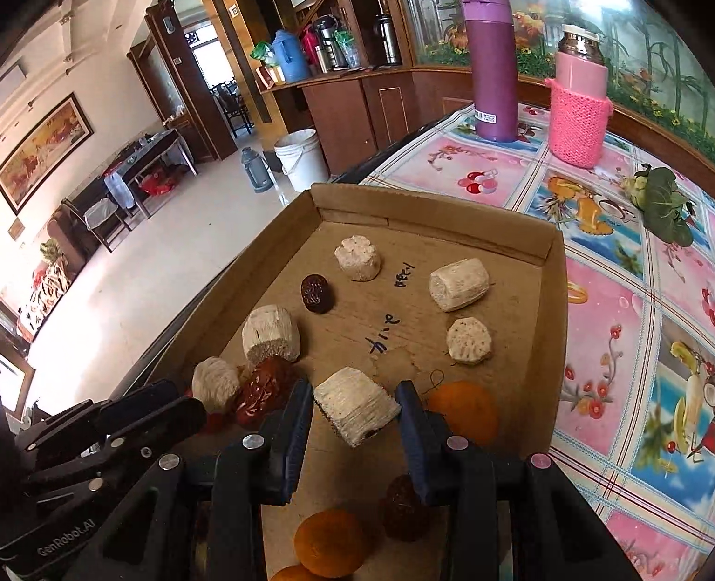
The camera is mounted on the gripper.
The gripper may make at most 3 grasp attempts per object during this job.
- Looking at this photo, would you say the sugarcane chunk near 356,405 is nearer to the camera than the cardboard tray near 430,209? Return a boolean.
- true
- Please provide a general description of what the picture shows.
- A black two-fingered gripper is positioned over an open cardboard box containing pale fibrous chunks, dark wrinkled fruits and round orange fruits, on a colourful table in a household room.
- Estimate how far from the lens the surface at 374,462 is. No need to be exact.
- Its depth is about 12 cm.
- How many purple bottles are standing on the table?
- One purple bottle
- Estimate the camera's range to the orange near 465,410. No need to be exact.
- 11 cm or so.
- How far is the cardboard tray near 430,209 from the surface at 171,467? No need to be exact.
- 21 cm or so.
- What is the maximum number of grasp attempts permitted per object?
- 3 attempts
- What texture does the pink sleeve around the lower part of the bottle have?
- The sleeve has a knitted or crocheted texture.
